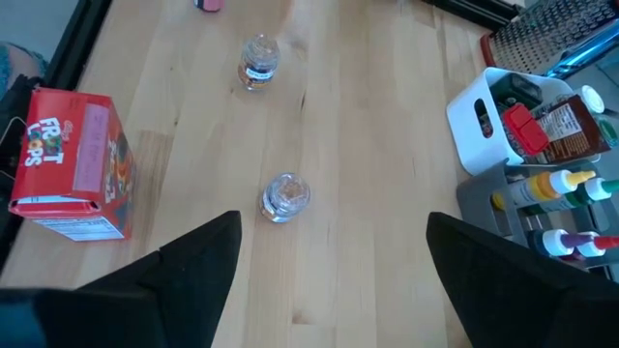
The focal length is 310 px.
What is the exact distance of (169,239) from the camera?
29.1 cm

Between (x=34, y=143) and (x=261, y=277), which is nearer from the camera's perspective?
(x=34, y=143)

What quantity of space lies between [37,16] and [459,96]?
20.65 inches

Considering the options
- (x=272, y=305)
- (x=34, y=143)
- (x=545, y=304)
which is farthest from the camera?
(x=272, y=305)

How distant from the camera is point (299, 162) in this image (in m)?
0.367

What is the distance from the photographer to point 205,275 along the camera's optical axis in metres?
0.078

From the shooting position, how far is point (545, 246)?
341 millimetres

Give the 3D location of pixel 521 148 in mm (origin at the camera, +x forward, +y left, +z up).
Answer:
(400, -276, 31)

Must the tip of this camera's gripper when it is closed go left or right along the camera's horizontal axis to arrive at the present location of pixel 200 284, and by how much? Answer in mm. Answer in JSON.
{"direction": "left", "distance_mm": 36}

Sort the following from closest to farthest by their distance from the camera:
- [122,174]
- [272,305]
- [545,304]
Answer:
[545,304] → [122,174] → [272,305]

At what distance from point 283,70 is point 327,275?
0.258m

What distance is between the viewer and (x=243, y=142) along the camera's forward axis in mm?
351

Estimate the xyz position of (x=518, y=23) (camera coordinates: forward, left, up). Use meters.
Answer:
(0.536, -0.364, 0.256)

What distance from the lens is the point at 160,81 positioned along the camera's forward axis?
1.119ft

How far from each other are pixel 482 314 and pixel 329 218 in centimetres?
27.8

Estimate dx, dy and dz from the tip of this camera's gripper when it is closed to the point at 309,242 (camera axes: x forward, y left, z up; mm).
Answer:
(229, 9, -56)

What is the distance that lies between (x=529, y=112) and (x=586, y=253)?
0.204 m

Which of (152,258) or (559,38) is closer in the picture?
(152,258)

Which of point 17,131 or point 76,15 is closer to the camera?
point 17,131

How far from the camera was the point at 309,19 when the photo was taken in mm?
454

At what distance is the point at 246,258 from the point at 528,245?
31.3cm

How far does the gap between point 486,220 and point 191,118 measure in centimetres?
37.5

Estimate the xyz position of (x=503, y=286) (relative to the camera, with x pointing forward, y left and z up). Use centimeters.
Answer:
(7.1, -4.5, -2.6)

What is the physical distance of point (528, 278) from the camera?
0.064m

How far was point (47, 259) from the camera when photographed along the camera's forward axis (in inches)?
10.05

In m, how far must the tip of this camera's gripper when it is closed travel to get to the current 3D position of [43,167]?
0.163

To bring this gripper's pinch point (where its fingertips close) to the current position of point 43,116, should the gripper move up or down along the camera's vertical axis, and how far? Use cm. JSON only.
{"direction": "up", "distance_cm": 5.0}
